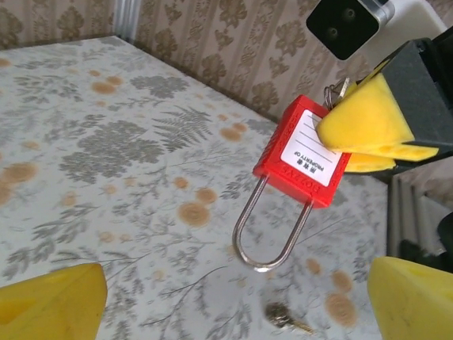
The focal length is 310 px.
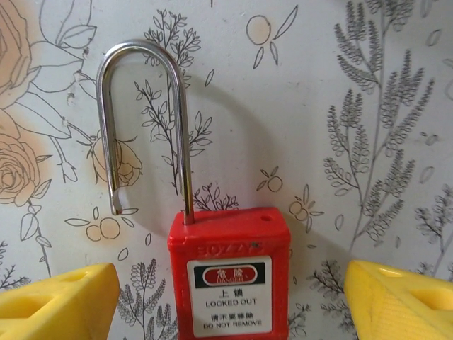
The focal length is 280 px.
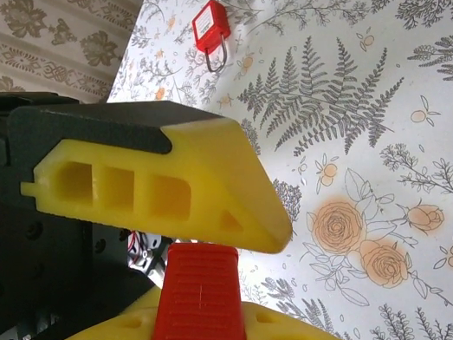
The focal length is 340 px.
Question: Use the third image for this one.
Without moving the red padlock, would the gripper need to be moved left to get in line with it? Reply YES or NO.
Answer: NO

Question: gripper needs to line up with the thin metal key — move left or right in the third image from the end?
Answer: right

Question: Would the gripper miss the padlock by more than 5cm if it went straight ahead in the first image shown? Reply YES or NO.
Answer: NO

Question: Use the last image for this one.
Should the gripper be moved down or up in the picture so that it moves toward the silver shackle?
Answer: up

